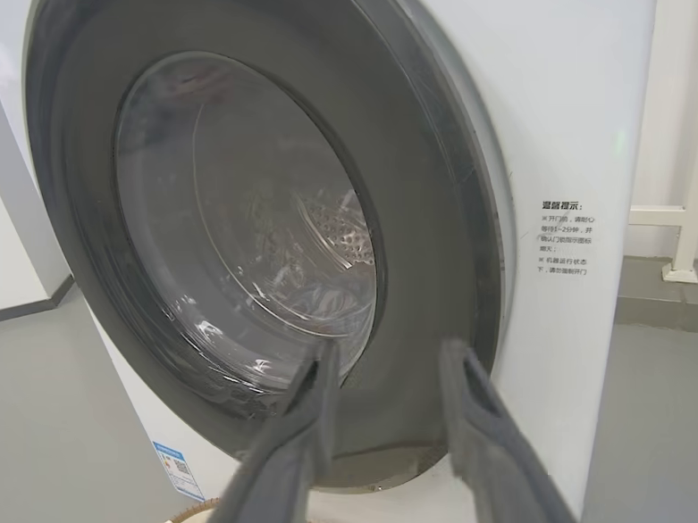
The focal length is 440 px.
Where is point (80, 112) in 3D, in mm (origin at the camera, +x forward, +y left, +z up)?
(368, 217, 121)

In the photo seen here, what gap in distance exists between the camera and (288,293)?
39.4 centimetres

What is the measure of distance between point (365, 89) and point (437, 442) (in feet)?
0.70

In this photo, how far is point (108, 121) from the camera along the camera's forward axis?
0.37 m

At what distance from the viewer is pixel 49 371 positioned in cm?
109.8

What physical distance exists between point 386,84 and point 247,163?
0.574 ft

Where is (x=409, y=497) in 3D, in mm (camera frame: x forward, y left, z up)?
(379, -54, -211)

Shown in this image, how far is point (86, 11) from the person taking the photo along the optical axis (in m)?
0.30

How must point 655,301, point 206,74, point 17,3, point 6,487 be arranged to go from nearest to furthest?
1. point 206,74
2. point 17,3
3. point 6,487
4. point 655,301

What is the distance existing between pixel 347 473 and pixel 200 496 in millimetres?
343

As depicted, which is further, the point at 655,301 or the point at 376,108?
the point at 655,301

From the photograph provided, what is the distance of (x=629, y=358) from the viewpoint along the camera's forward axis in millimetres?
839

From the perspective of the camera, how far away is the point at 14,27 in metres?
0.38

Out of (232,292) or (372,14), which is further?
(232,292)

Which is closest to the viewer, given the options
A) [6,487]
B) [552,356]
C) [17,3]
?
[552,356]

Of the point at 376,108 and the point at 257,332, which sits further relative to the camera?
the point at 257,332

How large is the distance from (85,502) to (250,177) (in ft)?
2.16

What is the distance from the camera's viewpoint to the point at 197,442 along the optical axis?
1.695ft

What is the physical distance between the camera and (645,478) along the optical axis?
0.58 meters

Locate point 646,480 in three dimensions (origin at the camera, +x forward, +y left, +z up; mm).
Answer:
(582, -424, -313)

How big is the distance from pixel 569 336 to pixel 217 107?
0.964 feet

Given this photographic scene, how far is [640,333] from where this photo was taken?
91.2 centimetres

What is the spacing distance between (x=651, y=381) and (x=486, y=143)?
788 mm
